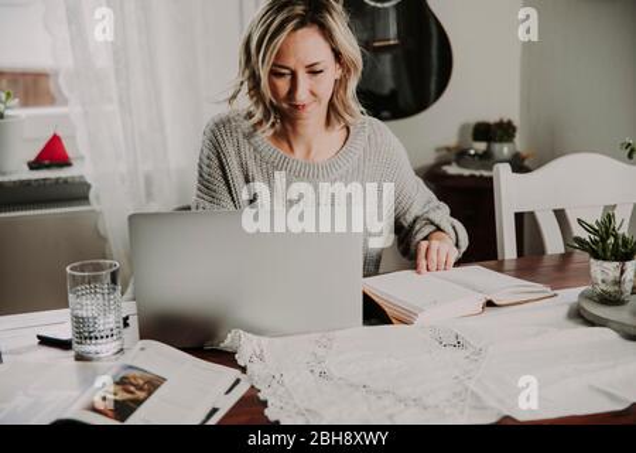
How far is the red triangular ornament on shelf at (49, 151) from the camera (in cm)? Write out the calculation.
Opposite edges: (27, 163), (72, 163)
True size: about 14.9 cm
Size in pixels = 72 - 27 = 45 px
Focal length: about 710 px
Depth = focal length * true size / size in pixels = 710 * 14.9 / 45 = 235.1 cm
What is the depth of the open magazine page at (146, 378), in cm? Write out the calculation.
Opposite edges: (91, 386), (249, 386)
True size: about 18.4 cm
Size in pixels = 249 - 91 = 158 px
Depth = focal length * true size / size in pixels = 710 * 18.4 / 158 = 82.7 cm
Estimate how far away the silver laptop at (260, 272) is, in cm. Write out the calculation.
Opposite edges: (132, 272), (362, 272)
True size: about 31.2 cm
Size in pixels = 362 - 132 = 230 px
Depth = focal length * true size / size in pixels = 710 * 31.2 / 230 = 96.3 cm
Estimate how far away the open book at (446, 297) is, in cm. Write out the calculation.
Opposite edges: (382, 307), (549, 287)
True size: about 26.2 cm
Size in pixels = sqrt((549 - 382)^2 + (307 - 287)^2) = 168 px
Depth = focal length * true size / size in pixels = 710 * 26.2 / 168 = 110.7 cm
